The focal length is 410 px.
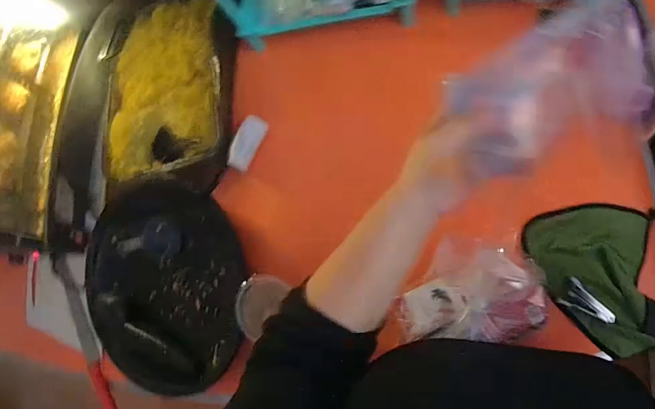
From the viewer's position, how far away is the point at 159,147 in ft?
2.245

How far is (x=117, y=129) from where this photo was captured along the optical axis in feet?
2.319

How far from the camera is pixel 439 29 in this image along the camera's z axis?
0.603 meters

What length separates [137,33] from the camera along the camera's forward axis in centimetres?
76.6

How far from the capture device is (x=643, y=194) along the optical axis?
47.3cm

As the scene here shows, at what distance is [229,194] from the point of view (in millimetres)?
625

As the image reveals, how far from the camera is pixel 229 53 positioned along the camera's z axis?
695 millimetres

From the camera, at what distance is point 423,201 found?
0.345 m

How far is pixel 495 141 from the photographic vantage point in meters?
0.327
